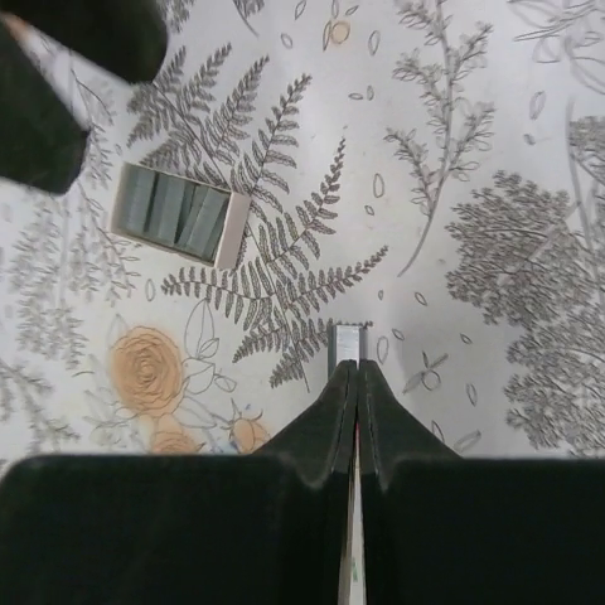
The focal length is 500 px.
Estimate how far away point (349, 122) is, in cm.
18.2
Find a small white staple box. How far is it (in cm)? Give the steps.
Location: (193, 219)
Opposite edges: (169, 250), (189, 179)
Span in the image = √((189 - 169)² + (250 - 179)²) = 74 px
Real span ≈ 2.9 cm
Distance = focal length · real span / span in the image = 500 · 2.9 / 74 = 19.6 cm
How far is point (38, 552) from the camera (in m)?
0.030
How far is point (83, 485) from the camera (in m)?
0.033
